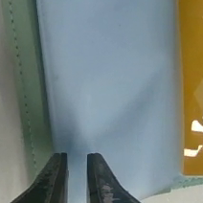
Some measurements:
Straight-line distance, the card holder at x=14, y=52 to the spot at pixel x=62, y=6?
2.4 centimetres

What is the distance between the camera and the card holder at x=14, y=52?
14.5 centimetres

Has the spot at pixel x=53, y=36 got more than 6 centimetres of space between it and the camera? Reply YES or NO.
YES

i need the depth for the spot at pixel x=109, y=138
15.7 centimetres

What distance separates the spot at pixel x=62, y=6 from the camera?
13.9 centimetres

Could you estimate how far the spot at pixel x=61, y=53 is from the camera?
14.4 centimetres

